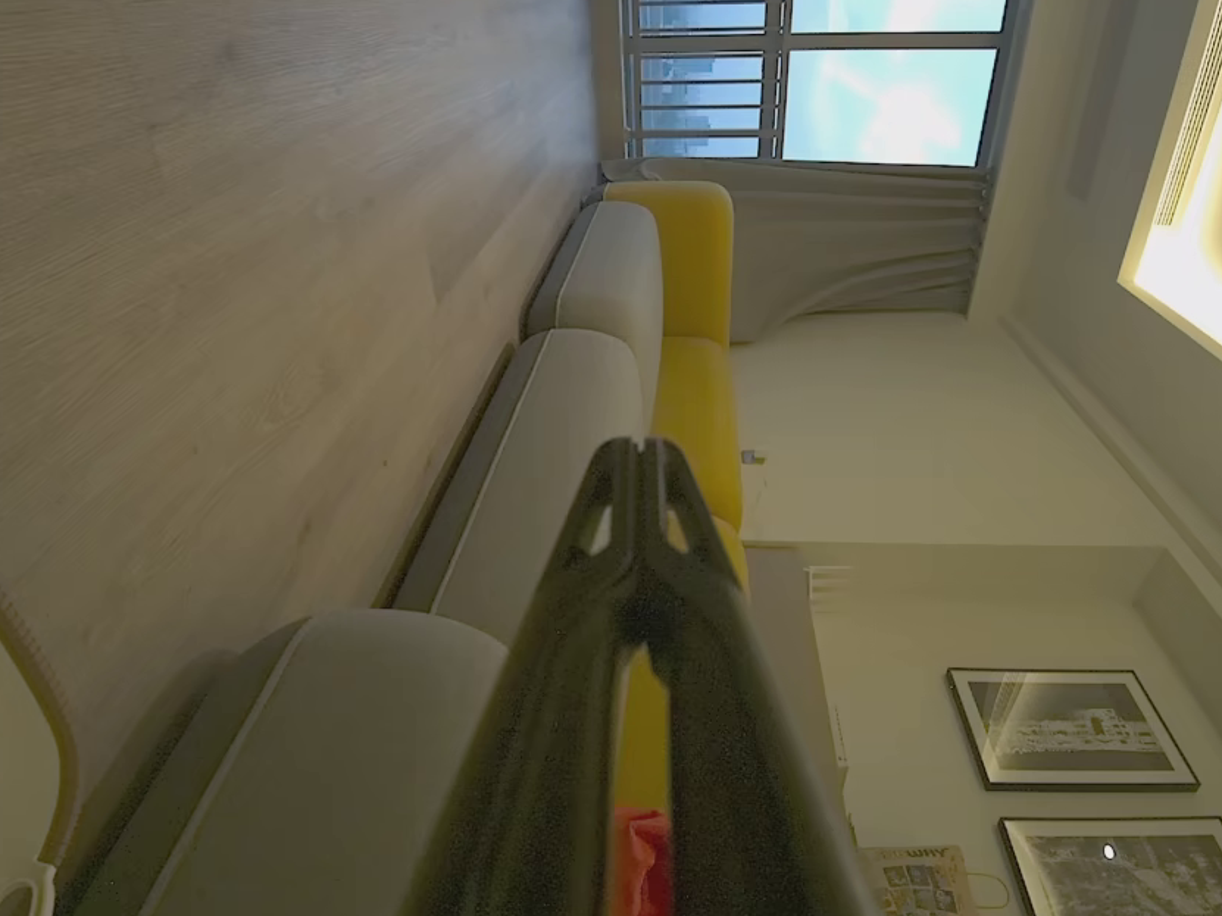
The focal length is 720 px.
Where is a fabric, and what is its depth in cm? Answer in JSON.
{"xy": [855, 235], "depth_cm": 391.0}
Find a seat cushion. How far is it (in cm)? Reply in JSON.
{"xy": [697, 419], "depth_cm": 263.0}
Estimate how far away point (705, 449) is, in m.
2.442
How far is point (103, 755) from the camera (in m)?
0.600
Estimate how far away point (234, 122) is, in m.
0.784
